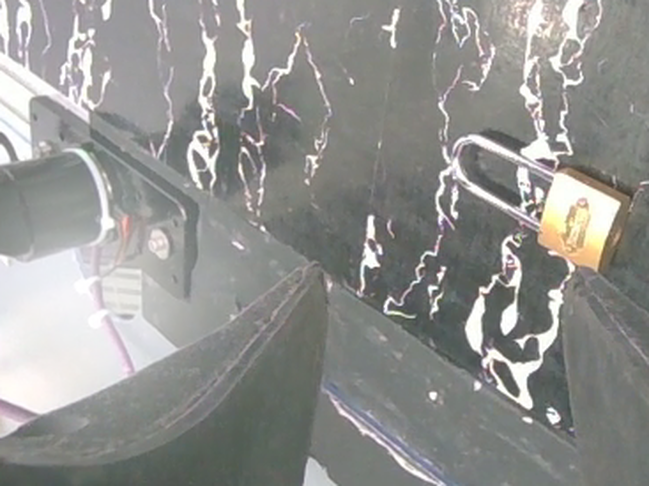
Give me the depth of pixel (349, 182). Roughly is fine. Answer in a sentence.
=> I'd estimate 36 cm.
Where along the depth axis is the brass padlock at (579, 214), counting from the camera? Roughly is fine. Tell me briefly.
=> Maybe 25 cm.
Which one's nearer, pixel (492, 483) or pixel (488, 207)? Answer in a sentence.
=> That's pixel (488, 207).
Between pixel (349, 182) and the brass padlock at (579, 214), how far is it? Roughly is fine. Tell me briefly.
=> Estimated: 13 cm.
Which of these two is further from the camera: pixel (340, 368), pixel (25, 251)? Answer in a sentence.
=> I think pixel (25, 251).
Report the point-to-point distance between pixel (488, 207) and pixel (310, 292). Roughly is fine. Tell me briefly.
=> About 18 cm.
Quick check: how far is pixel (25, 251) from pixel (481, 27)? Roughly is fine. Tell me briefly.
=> About 32 cm.
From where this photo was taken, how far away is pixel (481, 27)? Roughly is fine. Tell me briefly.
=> Around 27 cm.
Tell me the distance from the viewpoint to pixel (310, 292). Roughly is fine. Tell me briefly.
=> 14 cm, roughly.
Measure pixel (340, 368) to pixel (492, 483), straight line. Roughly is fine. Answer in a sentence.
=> It's about 10 cm.
